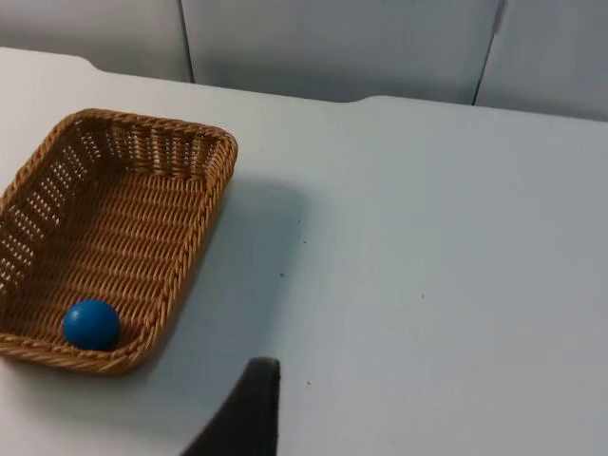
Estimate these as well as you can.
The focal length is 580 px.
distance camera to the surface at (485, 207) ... 638 millimetres.
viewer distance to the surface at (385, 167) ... 681 millimetres.
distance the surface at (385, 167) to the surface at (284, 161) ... 119 millimetres.
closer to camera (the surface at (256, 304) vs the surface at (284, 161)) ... The surface at (256, 304).
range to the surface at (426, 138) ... 720 millimetres.
